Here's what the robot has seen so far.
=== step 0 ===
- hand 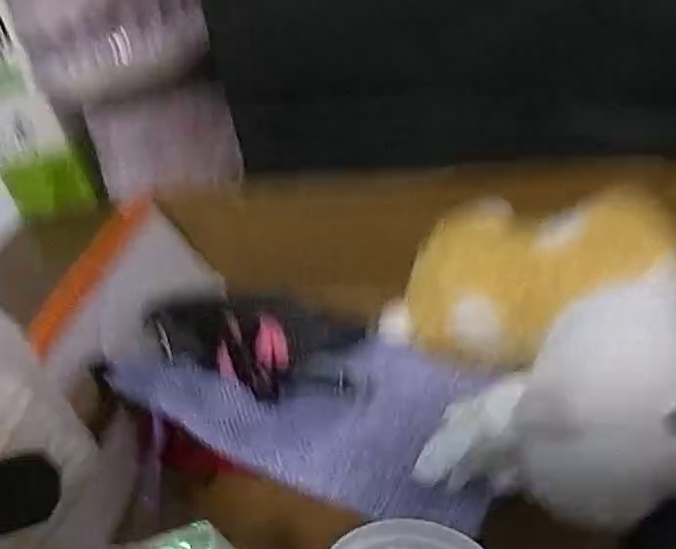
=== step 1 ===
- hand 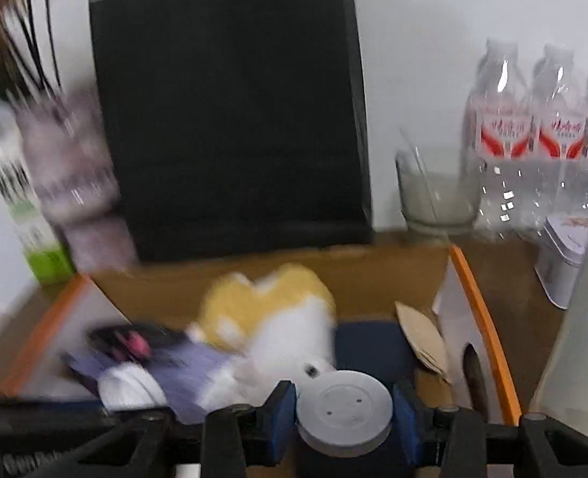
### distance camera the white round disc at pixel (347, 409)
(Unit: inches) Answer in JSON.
{"result_in": 4.9}

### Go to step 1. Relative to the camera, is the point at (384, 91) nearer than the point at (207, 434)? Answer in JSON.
{"result": false}

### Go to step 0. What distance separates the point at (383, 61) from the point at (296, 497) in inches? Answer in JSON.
{"result_in": 7.9}

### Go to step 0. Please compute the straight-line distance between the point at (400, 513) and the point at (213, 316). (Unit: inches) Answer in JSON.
{"result_in": 3.5}

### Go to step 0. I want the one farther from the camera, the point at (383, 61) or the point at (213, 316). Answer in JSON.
{"result": "point at (383, 61)"}

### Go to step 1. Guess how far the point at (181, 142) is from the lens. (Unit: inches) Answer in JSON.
{"result_in": 13.8}

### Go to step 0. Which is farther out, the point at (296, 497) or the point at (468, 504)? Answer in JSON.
{"result": "point at (296, 497)"}

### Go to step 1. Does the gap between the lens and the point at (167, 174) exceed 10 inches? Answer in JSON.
{"result": true}

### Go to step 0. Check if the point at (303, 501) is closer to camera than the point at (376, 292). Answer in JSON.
{"result": true}

